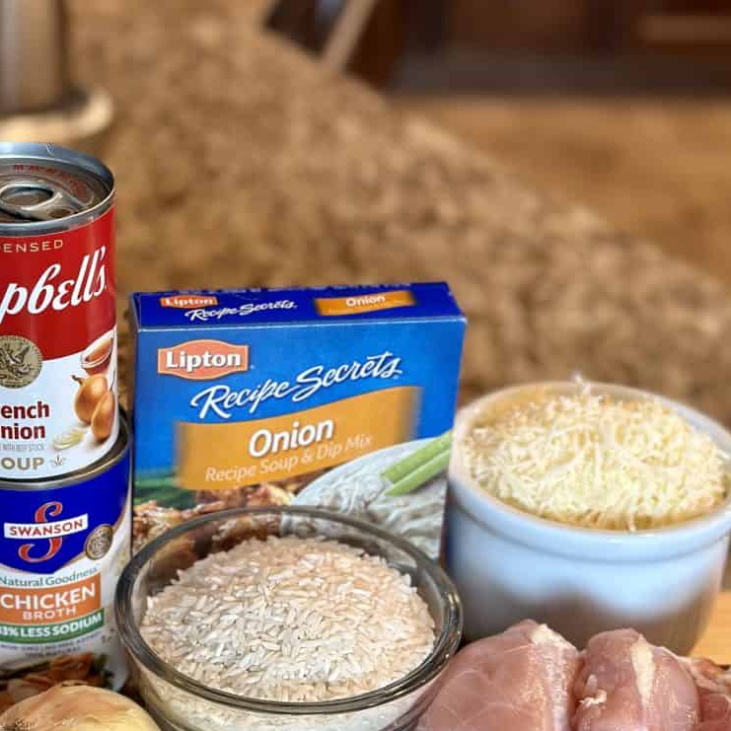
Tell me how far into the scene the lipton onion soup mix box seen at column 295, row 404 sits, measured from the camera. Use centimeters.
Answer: 74.5 cm
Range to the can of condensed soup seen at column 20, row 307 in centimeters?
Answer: 66.2 cm
